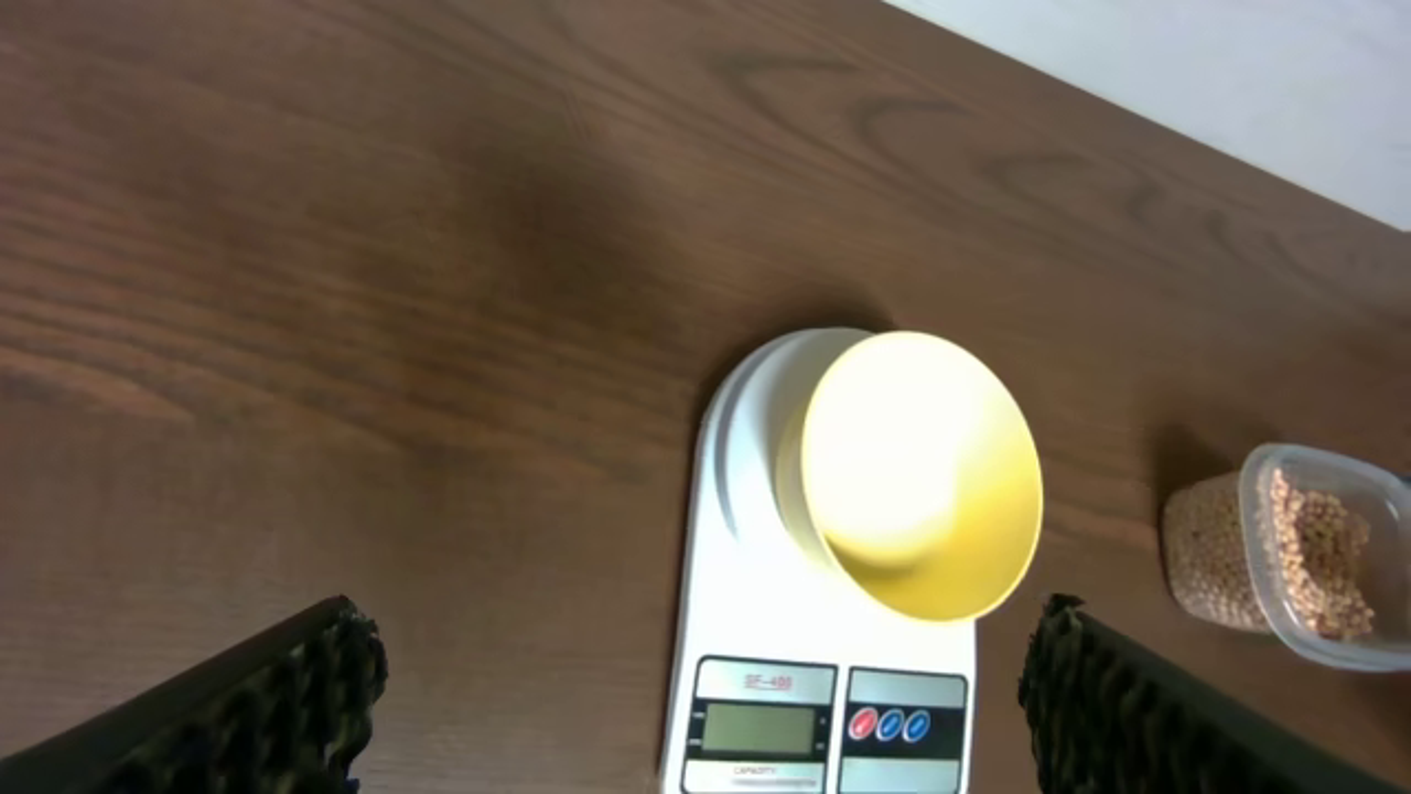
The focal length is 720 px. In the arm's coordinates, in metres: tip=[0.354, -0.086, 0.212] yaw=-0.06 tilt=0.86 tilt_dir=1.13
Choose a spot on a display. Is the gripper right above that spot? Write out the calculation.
Display: pixel (746, 728)
Spot straight below the gripper: (491, 641)
Offset right in the image ≈ 0.104 m
Offset up in the image ≈ -0.034 m
Image right, in the arm's axes = (cos(yaw), sin(yaw)) = (cos(-0.06), sin(-0.06)) = (0.998, -0.060)
Image up, in the arm's axes = (-sin(yaw), cos(yaw)) = (0.060, 0.998)
Move = offset right * image right + offset up * image up = 0.104 * (0.998, -0.060) + (-0.034) * (0.060, 0.998) = (0.102, -0.040) m
Goal = tip + move = (0.354, -0.086) + (0.102, -0.040) = (0.456, -0.126) m
Distance to move = sqrt(0.102^2 + (-0.040)^2) = 0.110 m
Lined up (within 0.02 m)? 0.110 >= 0.02, so no
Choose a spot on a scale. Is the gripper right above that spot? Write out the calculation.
Scale: pixel (821, 682)
Spot straight below the gripper: (491, 641)
Offset right in the image ≈ 0.139 m
Offset up in the image ≈ -0.017 m
Image right, in the arm's axes = (cos(yaw), sin(yaw)) = (cos(-0.06), sin(-0.06)) = (0.998, -0.060)
Image up, in the arm's axes = (-sin(yaw), cos(yaw)) = (0.060, 0.998)
Move = offset right * image right + offset up * image up = 0.139 * (0.998, -0.060) + (-0.017) * (0.060, 0.998) = (0.138, -0.025) m
Goal = tip + move = (0.354, -0.086) + (0.138, -0.025) = (0.492, -0.111) m
Distance to move = sqrt(0.138^2 + (-0.025)^2) = 0.140 m
Lined up (within 0.02 m)? 0.140 >= 0.02, so no
